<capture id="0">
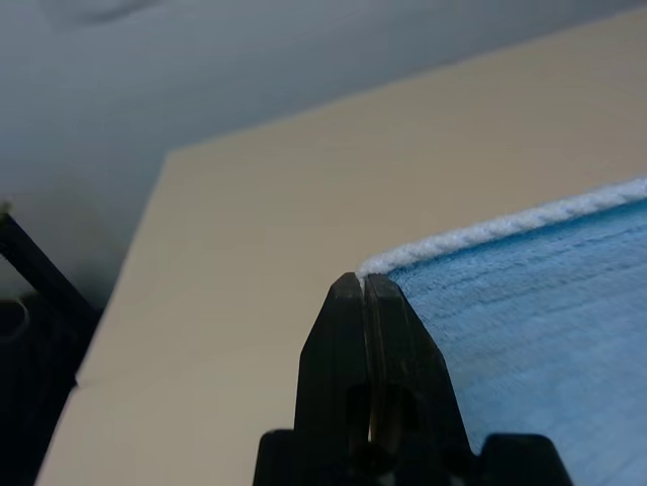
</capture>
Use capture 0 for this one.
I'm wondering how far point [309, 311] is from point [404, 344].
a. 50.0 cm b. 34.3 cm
b. 34.3 cm
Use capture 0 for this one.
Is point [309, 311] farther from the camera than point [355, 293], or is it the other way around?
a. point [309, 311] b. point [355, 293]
a. point [309, 311]
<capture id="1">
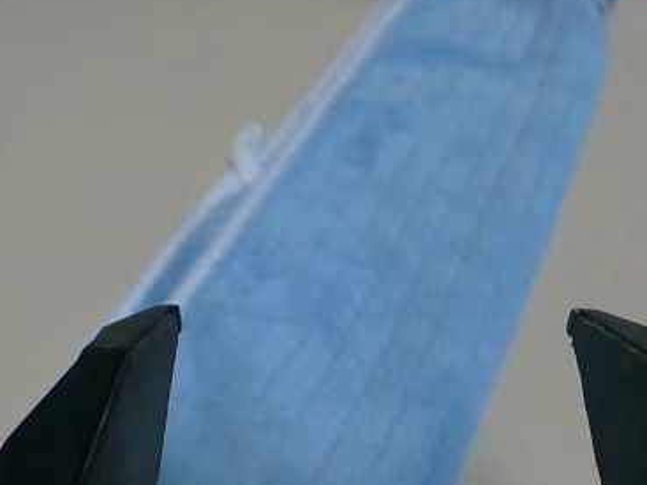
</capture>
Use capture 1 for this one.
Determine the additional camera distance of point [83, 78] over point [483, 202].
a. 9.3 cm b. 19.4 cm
a. 9.3 cm
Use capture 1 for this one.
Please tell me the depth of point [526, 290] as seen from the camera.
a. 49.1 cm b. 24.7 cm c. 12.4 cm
b. 24.7 cm
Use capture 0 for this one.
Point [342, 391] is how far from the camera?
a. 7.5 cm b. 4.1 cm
a. 7.5 cm
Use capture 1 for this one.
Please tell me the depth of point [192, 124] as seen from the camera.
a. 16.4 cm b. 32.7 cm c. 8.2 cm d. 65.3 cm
b. 32.7 cm
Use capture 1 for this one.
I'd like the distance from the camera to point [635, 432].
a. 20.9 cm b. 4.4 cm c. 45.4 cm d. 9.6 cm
d. 9.6 cm
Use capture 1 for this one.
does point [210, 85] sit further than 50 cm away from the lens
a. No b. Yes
a. No
